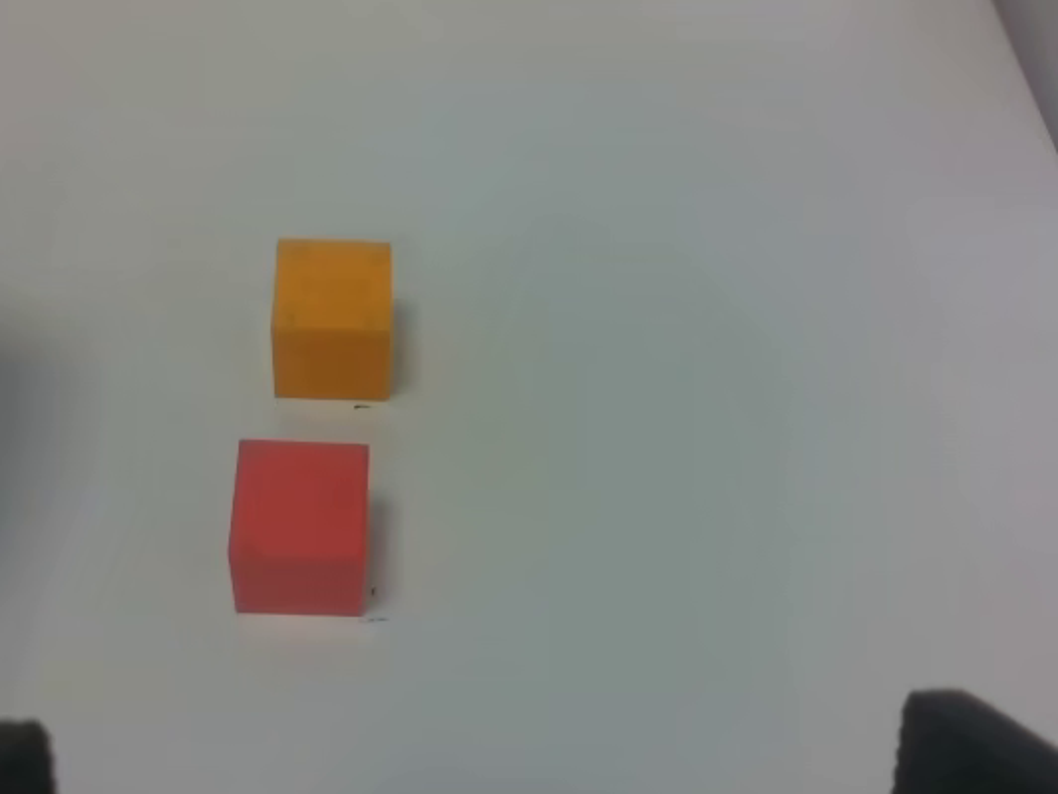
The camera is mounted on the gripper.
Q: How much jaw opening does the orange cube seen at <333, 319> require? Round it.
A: ~4 cm
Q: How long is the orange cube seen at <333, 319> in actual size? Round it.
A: ~6 cm
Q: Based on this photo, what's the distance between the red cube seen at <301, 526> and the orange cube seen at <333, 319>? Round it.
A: ~8 cm
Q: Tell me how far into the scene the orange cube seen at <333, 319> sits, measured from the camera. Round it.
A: ~41 cm
